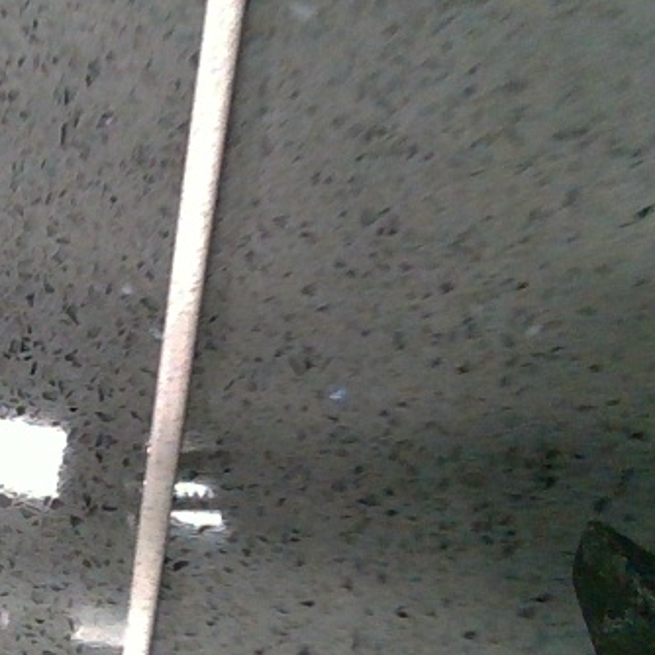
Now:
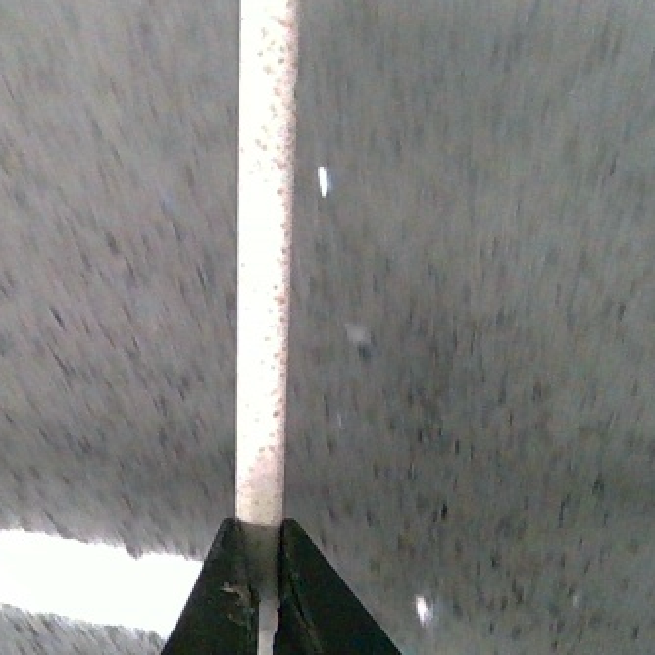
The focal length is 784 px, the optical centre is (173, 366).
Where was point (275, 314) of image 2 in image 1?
moved
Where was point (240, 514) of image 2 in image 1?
on the gripper
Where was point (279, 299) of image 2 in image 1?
moved
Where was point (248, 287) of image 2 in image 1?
moved
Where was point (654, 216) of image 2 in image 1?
out of view
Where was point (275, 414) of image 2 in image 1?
moved
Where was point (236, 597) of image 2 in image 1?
on the gripper
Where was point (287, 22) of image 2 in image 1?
moved
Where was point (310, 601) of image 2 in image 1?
on the gripper
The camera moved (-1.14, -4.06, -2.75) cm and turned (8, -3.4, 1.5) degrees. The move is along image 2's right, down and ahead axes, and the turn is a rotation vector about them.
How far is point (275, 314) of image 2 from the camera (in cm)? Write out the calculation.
Match in image 1: it moved, so can't triangulate
Estimated depth ≈ 8.8 cm
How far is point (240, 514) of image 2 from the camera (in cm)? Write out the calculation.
Match in image 1: it moves with the camera, so can't triangulate
Estimated depth ≈ 9.6 cm
